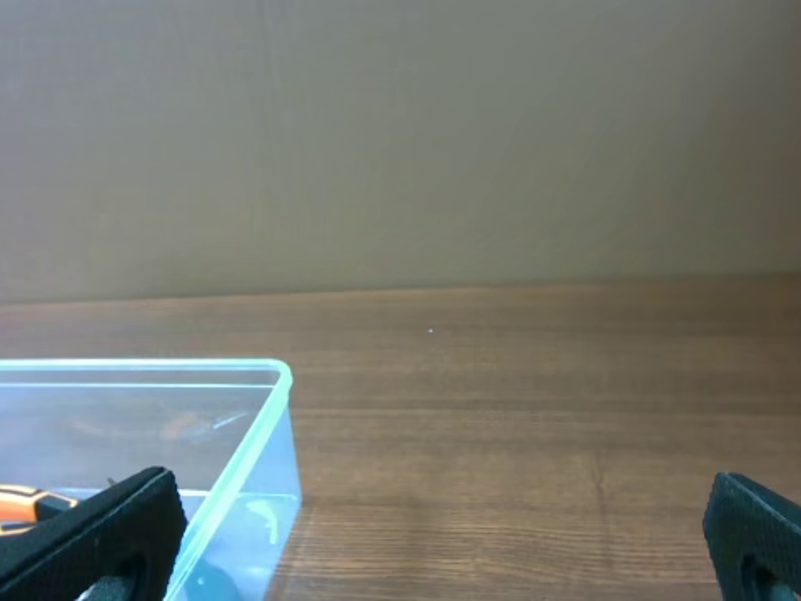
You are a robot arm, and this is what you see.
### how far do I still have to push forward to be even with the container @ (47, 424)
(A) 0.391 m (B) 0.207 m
(B)

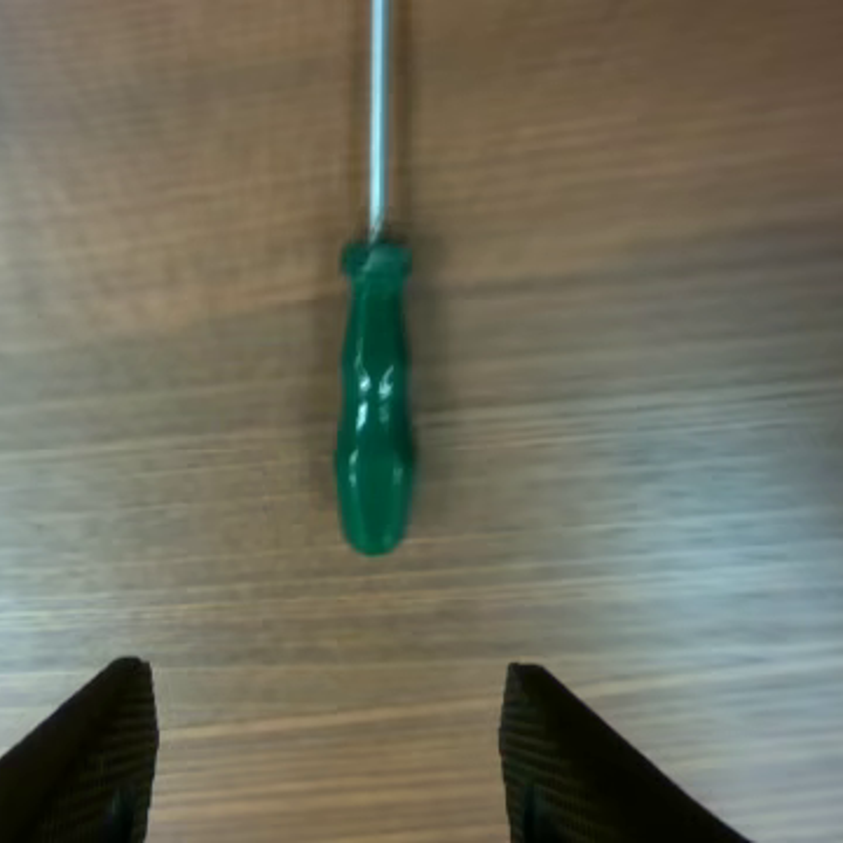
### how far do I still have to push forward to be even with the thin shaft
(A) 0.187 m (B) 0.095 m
(B)

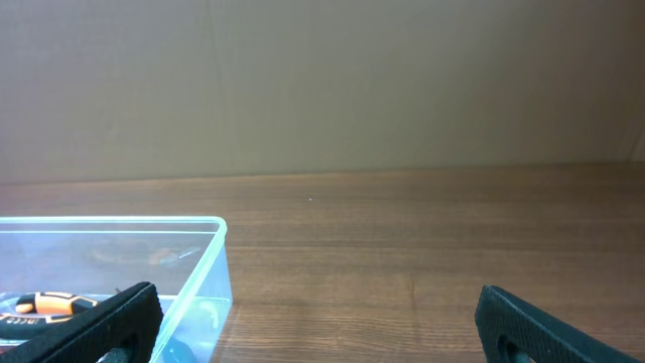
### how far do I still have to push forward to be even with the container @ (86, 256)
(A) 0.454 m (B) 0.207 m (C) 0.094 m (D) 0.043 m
(B)

